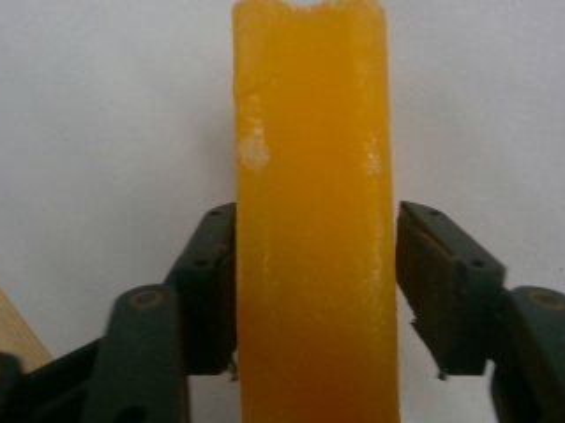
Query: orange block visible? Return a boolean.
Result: true
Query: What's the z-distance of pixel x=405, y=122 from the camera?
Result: 135 millimetres
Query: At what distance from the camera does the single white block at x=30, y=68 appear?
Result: single white block not found
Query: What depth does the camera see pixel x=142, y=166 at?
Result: 136 millimetres
